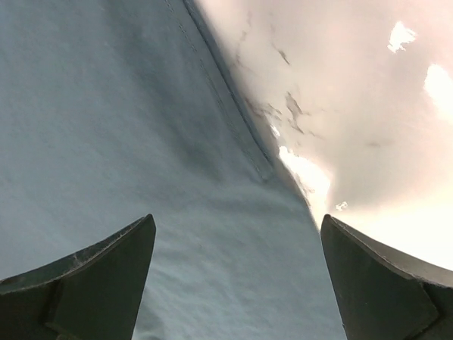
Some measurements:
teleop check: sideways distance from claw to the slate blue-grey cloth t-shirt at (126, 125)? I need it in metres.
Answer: Best guess: 0.062m left.
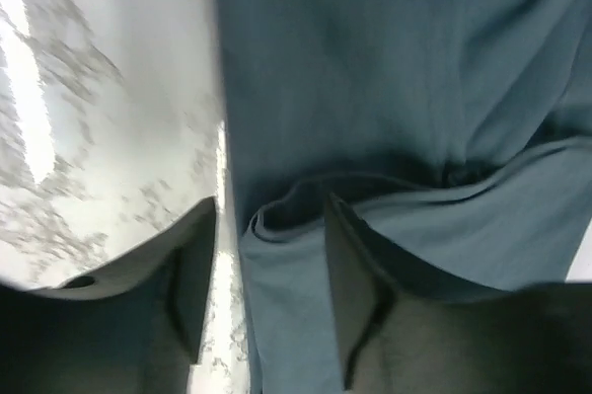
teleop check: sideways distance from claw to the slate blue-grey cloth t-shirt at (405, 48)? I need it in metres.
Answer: Best guess: 0.063m right.
